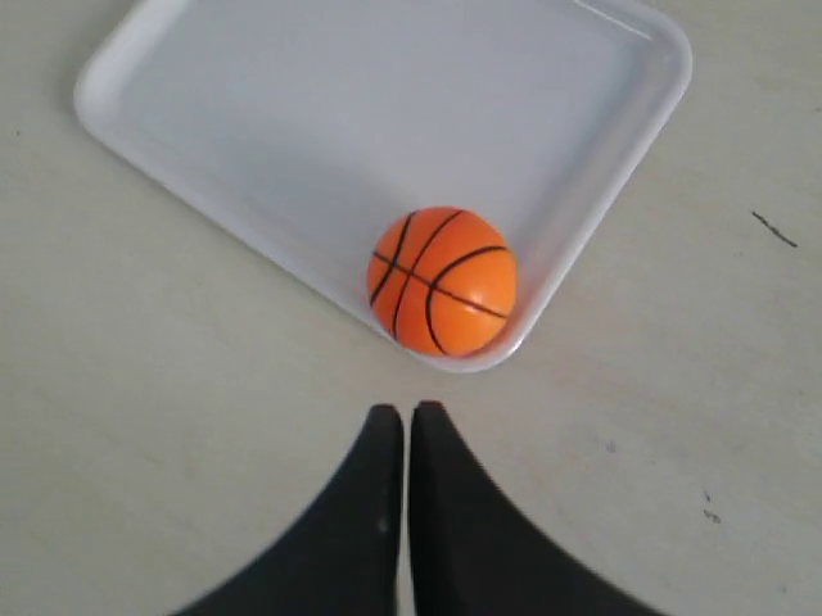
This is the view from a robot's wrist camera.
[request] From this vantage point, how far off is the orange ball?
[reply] around 22 cm
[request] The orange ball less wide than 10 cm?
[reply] yes
